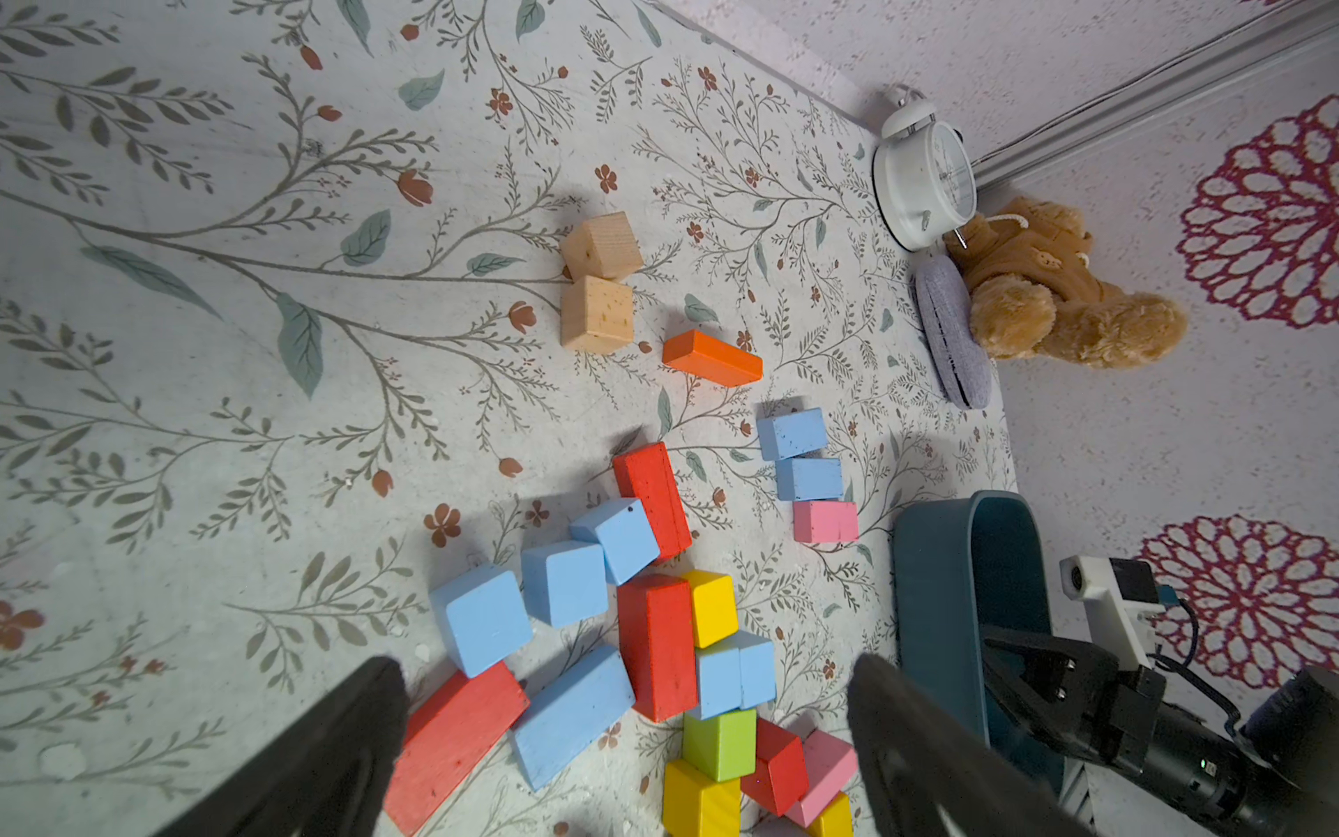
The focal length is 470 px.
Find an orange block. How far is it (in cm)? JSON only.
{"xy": [699, 356], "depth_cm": 28.6}
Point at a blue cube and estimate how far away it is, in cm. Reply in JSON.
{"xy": [476, 602], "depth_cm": 19.2}
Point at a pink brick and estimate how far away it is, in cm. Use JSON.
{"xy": [825, 518], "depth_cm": 35.3}
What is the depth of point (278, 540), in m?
0.18
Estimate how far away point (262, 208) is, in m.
0.19
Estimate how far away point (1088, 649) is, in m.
0.34
